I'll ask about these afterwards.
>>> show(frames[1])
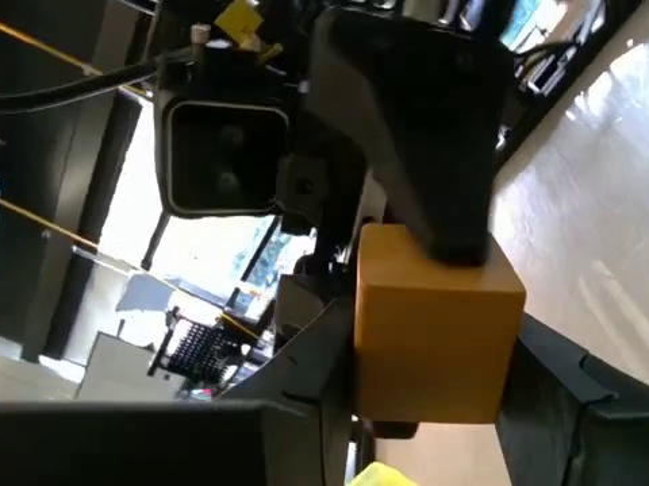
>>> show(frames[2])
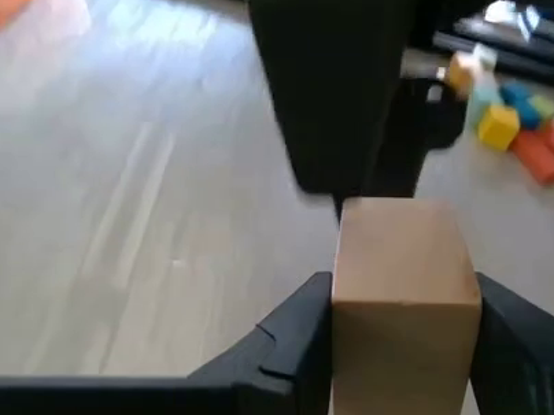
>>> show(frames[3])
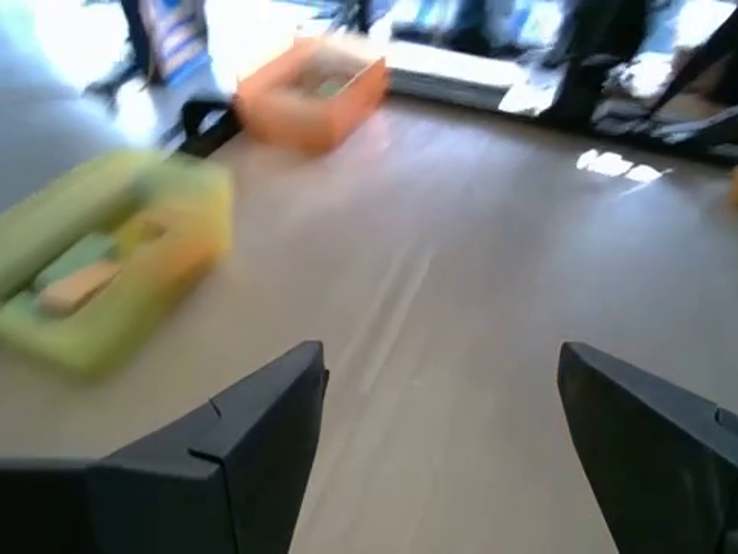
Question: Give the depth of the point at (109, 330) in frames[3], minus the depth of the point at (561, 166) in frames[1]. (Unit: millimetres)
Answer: -87 millimetres

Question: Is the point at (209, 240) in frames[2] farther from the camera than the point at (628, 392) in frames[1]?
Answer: yes

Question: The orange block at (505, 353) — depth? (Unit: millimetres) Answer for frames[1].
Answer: 78 millimetres

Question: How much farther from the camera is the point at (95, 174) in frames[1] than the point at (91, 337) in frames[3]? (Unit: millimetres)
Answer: 3025 millimetres

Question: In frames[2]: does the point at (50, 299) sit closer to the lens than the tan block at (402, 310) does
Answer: no

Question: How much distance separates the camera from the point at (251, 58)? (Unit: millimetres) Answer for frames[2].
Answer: 445 millimetres

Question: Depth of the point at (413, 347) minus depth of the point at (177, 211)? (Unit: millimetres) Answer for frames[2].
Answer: -225 millimetres

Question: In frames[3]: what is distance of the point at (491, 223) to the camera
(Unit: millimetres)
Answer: 476 millimetres

